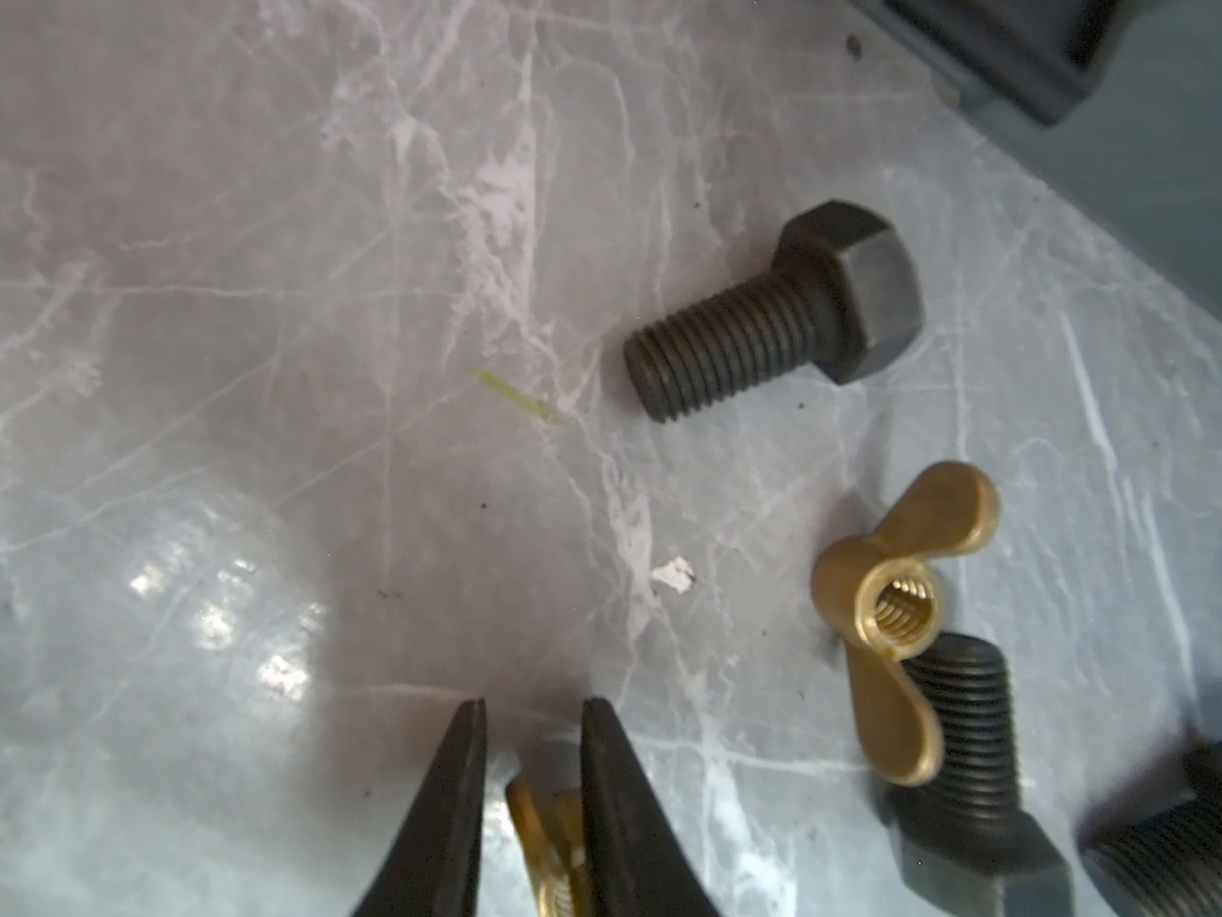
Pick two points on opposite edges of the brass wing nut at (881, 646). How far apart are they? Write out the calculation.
Physical size ≈ 4.6 cm
Endpoints: (860, 742), (922, 471)
Size in the image = sqrt((922 - 860)^2 + (742 - 471)^2) = 278 px
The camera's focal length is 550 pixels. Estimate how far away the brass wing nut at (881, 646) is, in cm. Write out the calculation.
Depth = focal length * physical size / size in the image = 550 * 4.6 / 278 = 9.1 cm
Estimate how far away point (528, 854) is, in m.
0.09
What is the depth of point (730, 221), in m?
0.10
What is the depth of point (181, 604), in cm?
9.1
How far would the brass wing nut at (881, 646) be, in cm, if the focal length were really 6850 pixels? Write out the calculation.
Depth = focal length * physical size / size in the image = 6850 * 4.6 / 278 = 113.3 cm
